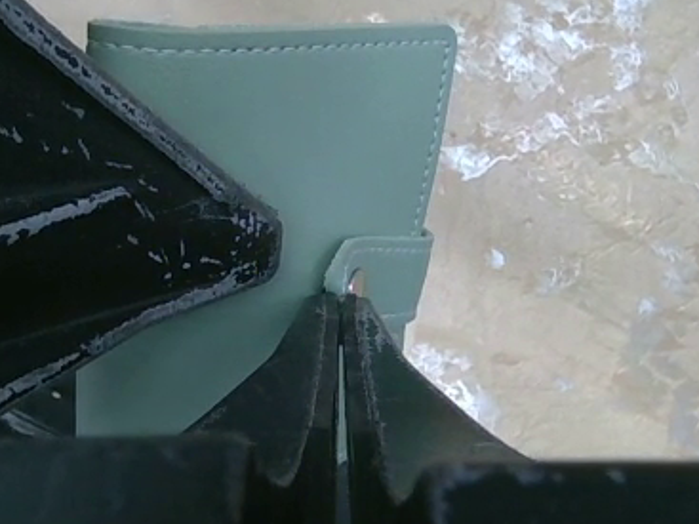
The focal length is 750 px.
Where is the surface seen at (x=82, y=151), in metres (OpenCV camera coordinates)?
(-0.036, -0.015, 0.101)

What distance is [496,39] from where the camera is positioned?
1.070 feet

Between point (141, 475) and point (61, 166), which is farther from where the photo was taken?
point (61, 166)

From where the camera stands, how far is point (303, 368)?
0.105 meters

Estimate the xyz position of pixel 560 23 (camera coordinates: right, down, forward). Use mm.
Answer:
(94, -105, 326)

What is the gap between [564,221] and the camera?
1.132ft

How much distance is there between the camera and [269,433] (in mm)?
83

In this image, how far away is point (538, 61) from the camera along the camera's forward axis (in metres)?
0.329

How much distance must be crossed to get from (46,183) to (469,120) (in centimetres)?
25.8

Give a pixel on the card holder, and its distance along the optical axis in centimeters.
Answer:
(298, 119), 13.3 centimeters

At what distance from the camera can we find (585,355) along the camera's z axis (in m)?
0.359

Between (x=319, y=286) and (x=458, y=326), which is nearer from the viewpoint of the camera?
(x=319, y=286)

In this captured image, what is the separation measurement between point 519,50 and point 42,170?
0.886ft

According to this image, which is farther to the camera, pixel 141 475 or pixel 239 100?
pixel 239 100

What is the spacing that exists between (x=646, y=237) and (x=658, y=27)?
9.5 cm

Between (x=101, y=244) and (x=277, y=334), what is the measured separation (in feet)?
0.175

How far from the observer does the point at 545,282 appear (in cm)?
35.1

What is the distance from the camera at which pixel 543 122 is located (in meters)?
0.335
